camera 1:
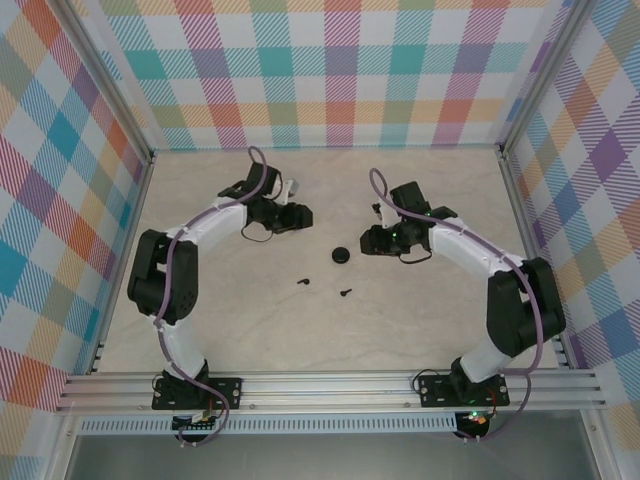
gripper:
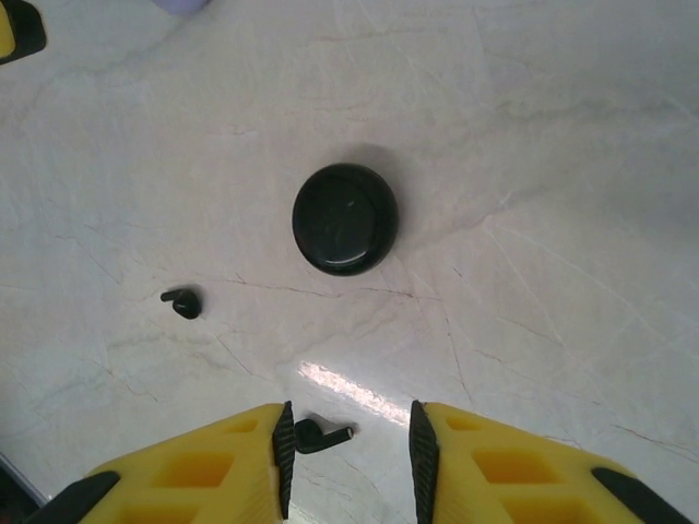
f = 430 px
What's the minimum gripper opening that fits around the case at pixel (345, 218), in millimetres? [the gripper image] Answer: About 48 mm.
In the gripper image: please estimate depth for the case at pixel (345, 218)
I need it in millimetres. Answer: About 181 mm.
